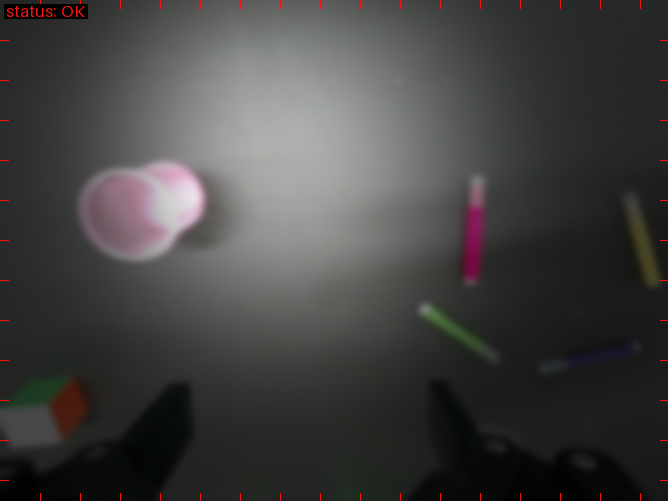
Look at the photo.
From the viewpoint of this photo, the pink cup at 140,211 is 47.4 cm away.
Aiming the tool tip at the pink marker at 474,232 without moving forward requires 17.6 cm to the right and 6.1 cm up.
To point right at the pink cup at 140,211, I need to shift 22.2 cm to the left and 8.6 cm up.
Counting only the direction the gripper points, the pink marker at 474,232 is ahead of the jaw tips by 32.8 cm.
